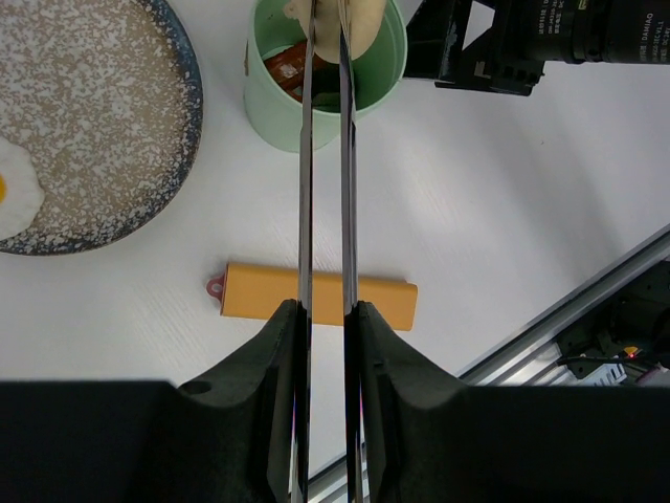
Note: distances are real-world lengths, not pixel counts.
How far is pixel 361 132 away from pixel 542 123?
22.8 centimetres

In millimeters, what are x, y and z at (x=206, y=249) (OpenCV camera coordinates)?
(-129, -5, 405)

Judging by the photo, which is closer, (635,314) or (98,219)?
(98,219)

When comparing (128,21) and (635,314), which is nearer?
(128,21)

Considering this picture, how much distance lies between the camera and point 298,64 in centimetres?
32.4

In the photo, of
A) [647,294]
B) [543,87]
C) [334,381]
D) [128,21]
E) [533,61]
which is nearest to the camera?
[533,61]

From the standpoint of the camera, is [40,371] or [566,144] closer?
[40,371]

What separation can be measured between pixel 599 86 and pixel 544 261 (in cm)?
22.6

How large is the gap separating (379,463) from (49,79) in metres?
0.43

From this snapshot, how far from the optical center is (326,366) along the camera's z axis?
1.465 feet

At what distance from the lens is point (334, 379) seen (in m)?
0.45

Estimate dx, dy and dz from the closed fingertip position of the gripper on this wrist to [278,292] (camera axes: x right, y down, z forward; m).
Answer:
(-0.054, 0.017, 0.251)

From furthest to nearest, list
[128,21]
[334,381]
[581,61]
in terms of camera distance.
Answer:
[334,381] → [128,21] → [581,61]

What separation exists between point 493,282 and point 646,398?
1.586 feet

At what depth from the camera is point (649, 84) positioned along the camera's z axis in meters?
0.52

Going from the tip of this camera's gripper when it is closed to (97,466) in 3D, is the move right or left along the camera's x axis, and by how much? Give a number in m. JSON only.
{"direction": "left", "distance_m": 0.016}

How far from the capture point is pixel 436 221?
462mm

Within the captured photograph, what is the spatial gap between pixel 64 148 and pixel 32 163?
2.9cm

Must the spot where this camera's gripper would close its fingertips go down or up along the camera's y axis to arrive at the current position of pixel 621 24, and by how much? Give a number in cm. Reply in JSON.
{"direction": "up", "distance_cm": 15.1}

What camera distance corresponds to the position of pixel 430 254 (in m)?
0.46

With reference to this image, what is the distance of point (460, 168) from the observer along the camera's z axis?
46.3cm

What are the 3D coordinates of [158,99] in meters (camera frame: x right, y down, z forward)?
(-0.165, -0.145, 0.375)

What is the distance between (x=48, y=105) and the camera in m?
0.35

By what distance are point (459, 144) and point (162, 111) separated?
1.022 feet

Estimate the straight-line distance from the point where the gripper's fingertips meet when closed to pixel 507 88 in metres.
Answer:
0.25

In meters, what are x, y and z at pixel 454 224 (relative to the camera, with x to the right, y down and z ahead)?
(0.136, -0.035, 0.468)

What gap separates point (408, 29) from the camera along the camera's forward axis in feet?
0.99
